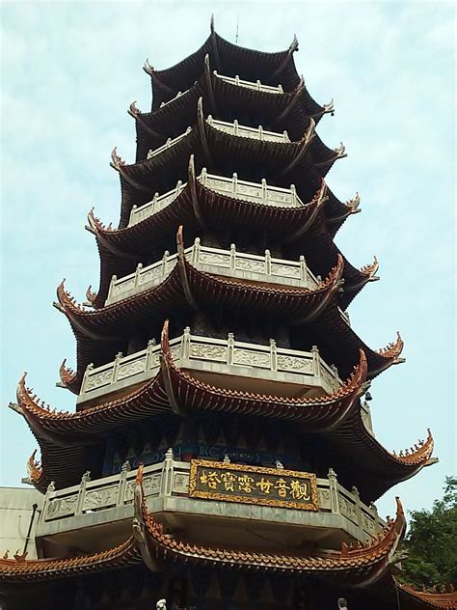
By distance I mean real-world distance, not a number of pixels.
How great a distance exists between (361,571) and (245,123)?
16.6 meters

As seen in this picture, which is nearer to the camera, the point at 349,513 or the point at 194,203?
the point at 349,513

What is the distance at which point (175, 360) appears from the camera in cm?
1406

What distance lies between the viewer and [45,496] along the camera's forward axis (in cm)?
1340

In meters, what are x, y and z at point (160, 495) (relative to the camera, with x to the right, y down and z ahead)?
(-1.34, 3.75, 11.59)

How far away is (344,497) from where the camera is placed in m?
12.9

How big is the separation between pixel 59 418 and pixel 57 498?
1.89 m

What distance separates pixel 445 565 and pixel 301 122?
1851 centimetres

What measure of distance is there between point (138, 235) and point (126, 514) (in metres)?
9.50

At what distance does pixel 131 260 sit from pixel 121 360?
5309 mm

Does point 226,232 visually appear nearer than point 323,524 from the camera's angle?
No

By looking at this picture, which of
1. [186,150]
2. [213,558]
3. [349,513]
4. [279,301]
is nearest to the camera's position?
[213,558]

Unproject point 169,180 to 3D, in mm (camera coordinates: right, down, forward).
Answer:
(-2111, -4411, 20938)

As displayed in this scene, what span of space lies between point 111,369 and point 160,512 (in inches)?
195

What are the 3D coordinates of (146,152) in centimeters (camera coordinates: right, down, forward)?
(-329, -606, 2348)

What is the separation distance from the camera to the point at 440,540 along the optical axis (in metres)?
25.7

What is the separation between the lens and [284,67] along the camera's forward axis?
24.4 meters

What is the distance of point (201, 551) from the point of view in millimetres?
10766

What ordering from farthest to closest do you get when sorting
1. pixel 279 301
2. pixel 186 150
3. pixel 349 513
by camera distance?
pixel 186 150 → pixel 279 301 → pixel 349 513

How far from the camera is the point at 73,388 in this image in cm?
1814

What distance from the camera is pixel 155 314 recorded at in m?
16.3

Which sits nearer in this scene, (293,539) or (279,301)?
(293,539)

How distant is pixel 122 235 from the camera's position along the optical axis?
61.9 ft
